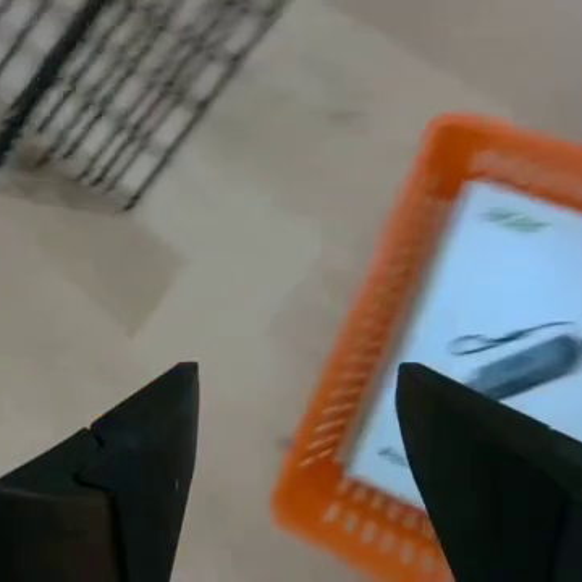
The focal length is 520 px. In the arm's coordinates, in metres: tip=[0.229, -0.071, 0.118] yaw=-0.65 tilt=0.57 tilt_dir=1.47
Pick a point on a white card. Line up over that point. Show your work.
White card: pixel (552, 330)
Where the gripper would land: (346, 370)
Gap right in the image ≈ 0.069 m
Gap up in the image ≈ 0.013 m
Image right, in the arm's axes = (cos(yaw), sin(yaw)) = (cos(-0.65), sin(-0.65)) = (0.796, -0.605)
Image up, in the arm's axes = (-sin(yaw), cos(yaw)) = (0.605, 0.796)
Move = gap right × image right + gap up × image up = 0.069 × (0.796, -0.605) + 0.013 × (0.605, 0.796) = (0.063, -0.031) m
New position = tip + move = (0.229, -0.071) + (0.063, -0.031) = (0.292, -0.102) m
Distance to move = √(0.063² + (-0.031)²) = 0.070 m
Already lined up (within 0.02 m)? 0.070 ≥ 0.02, so no
